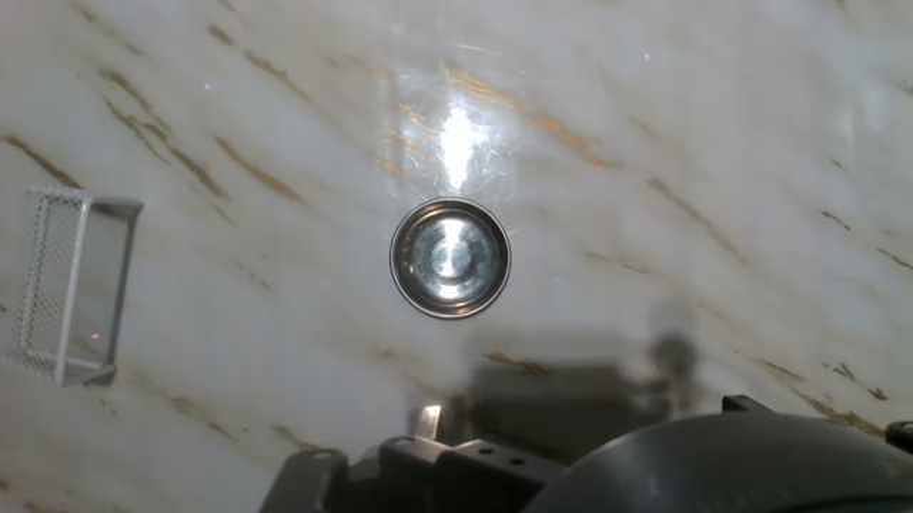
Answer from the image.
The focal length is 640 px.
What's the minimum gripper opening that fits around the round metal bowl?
About 3.1 inches.
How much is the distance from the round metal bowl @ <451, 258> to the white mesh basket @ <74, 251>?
About 8.7 inches.
